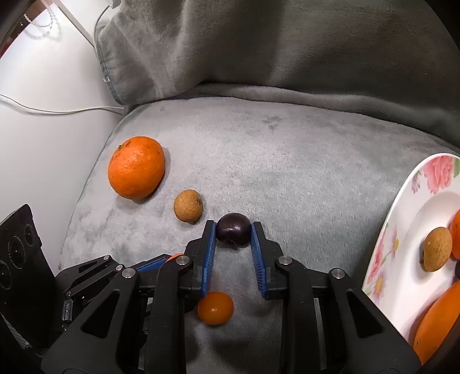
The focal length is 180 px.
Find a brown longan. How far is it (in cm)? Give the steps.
Location: (188, 206)
Endpoints: (188, 189), (188, 222)
Span in the image = 222 − 189 = 33 px
Physical span ≈ 2.7 cm
Distance = focal length × physical span / span in the image = 180 × 2.7 / 33 = 14.7 cm
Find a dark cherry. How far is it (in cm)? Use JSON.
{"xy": [233, 230], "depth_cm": 11.6}
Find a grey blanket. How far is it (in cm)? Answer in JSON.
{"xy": [302, 178], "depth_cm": 12.8}
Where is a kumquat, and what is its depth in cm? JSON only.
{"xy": [215, 308], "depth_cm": 9.1}
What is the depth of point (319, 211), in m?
0.112
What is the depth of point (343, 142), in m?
0.125
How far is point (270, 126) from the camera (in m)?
0.161
